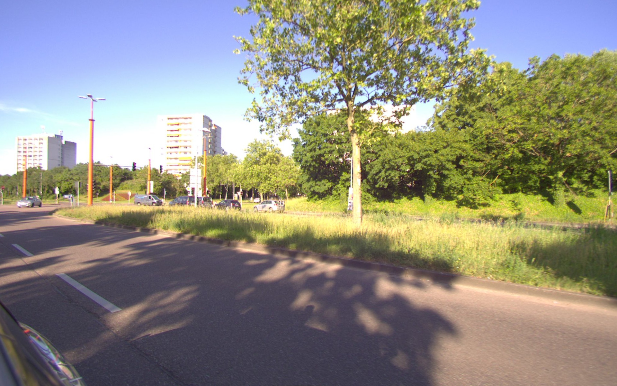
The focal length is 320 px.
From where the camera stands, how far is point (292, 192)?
223 feet

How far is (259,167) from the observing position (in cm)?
7444

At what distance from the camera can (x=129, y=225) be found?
14.2 m

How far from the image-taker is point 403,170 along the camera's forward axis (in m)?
35.0

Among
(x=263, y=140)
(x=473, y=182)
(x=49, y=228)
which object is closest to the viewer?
(x=49, y=228)

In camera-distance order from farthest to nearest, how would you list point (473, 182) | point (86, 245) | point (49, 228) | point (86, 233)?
point (473, 182) → point (49, 228) → point (86, 233) → point (86, 245)

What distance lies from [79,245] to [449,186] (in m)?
30.5

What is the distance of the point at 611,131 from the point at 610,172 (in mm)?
4341

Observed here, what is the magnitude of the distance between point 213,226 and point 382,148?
2875cm

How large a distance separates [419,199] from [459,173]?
598 centimetres

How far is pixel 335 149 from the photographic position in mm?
37315

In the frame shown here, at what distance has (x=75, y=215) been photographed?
2030 centimetres

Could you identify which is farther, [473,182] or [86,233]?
[473,182]

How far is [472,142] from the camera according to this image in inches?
1275

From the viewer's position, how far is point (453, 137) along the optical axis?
30780 mm

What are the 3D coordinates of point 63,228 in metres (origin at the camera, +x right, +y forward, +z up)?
(-11.18, 14.94, -1.67)

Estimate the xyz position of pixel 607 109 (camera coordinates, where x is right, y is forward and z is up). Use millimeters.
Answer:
(26024, 27444, 6882)

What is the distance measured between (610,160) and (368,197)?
22380mm

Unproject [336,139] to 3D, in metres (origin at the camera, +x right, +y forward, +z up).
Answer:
(3.83, 37.37, 5.91)

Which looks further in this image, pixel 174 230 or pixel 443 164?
pixel 443 164

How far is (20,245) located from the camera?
1006 cm

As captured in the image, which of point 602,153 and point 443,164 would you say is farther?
point 443,164

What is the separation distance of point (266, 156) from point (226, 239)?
71.5 metres
